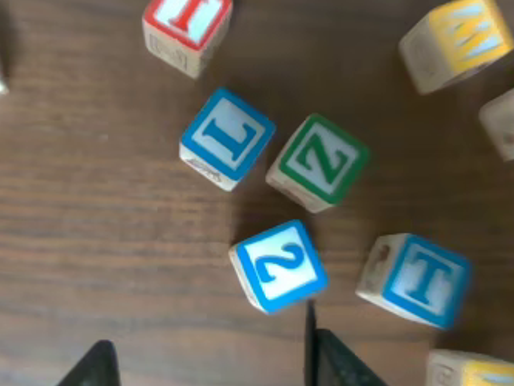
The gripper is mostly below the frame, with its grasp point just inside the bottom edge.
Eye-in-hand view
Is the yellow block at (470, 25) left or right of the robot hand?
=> right
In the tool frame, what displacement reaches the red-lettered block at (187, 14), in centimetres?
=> left by 0.7 centimetres, up by 5.4 centimetres and forward by 15.5 centimetres
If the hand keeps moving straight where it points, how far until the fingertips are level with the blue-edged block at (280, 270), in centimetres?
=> 9.9 centimetres
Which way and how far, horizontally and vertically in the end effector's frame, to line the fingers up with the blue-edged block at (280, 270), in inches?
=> right by 1.2 inches and down by 1.5 inches
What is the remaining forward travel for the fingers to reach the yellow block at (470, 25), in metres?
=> 0.160 metres
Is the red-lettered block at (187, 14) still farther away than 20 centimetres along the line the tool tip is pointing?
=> no
